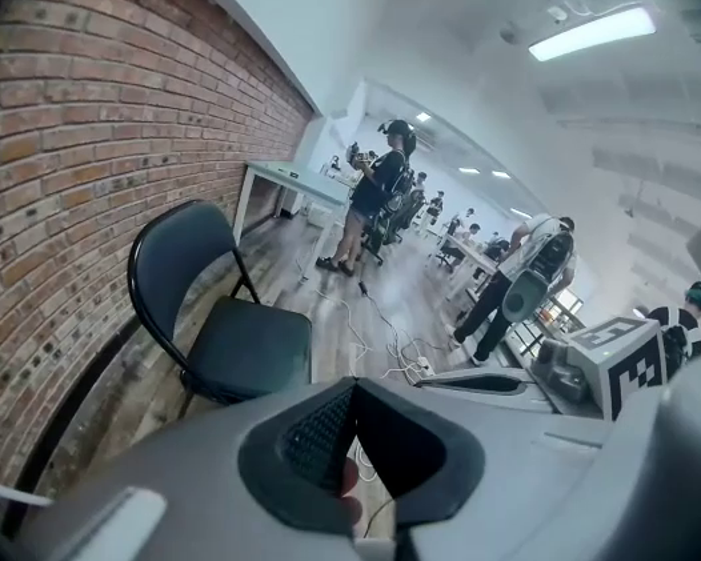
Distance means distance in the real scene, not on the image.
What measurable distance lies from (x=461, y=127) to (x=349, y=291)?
267.0 centimetres

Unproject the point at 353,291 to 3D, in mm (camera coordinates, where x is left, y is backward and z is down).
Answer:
(-32, -1979, 105)

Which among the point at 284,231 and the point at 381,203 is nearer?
the point at 381,203

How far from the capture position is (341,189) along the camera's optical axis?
72.90 inches

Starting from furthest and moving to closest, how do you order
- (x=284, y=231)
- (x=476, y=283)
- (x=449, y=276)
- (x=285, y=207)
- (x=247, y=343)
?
(x=449, y=276), (x=476, y=283), (x=285, y=207), (x=284, y=231), (x=247, y=343)

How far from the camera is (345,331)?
1477 mm

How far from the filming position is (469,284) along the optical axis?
377.1 centimetres

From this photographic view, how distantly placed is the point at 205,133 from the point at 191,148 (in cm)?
11.5

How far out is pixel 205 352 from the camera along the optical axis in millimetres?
525

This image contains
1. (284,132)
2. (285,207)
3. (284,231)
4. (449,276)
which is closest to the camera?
(284,132)

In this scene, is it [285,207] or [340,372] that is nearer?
[340,372]

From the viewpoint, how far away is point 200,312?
1.03 metres

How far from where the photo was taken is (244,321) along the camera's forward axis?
68.4 cm

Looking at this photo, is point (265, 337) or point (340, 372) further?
point (340, 372)

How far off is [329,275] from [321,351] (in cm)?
94.3

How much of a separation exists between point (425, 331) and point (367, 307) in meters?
0.68

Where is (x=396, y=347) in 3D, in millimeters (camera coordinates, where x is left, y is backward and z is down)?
(-373, -1566, 545)

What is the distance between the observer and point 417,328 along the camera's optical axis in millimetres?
1936

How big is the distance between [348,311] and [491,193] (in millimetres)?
4547

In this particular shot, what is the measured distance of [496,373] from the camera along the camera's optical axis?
0.484 ft

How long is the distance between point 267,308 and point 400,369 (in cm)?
106.7

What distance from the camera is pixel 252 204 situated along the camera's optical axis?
1.76 metres

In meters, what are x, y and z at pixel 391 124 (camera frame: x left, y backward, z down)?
(-0.334, -1.423, -1.313)
